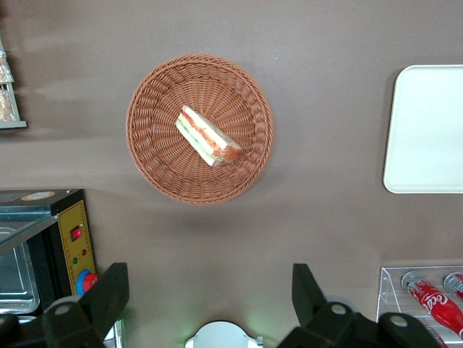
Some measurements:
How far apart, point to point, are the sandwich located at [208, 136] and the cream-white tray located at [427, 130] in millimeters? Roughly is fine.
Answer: 461 mm
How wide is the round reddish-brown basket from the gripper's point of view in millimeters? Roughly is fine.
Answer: 290 mm
